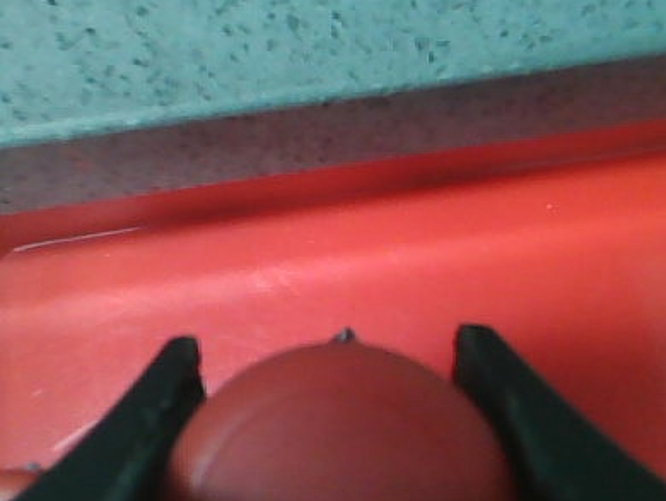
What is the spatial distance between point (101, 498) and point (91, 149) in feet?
0.357

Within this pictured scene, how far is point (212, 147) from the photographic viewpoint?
0.181 m

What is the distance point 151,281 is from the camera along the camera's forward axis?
9.90 inches

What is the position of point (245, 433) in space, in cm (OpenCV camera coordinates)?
(-0.9, 1.8, 8.8)

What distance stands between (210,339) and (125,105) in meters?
0.097

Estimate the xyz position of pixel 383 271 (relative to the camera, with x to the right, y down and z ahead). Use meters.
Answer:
(0.015, 0.006, 0.250)

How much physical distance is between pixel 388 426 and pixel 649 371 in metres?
0.172

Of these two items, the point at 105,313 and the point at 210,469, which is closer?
the point at 210,469

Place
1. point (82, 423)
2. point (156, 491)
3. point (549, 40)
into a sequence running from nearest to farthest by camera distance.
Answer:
point (156, 491)
point (549, 40)
point (82, 423)

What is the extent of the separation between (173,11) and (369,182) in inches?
3.27

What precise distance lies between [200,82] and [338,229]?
9.4cm

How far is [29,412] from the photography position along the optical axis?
24.3 cm

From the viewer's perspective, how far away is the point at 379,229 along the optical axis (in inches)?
9.95

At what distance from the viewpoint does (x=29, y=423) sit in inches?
9.53

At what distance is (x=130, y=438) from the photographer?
88mm

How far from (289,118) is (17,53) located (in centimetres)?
5.8

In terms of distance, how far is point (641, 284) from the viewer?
0.804 feet

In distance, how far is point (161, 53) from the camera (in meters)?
0.170

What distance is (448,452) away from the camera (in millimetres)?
87

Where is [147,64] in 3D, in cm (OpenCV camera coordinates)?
(-3.8, -3.8, 16.9)

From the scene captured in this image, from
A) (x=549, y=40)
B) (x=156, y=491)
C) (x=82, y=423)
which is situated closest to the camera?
(x=156, y=491)

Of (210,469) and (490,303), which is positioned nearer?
(210,469)

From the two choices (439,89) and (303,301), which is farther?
(303,301)
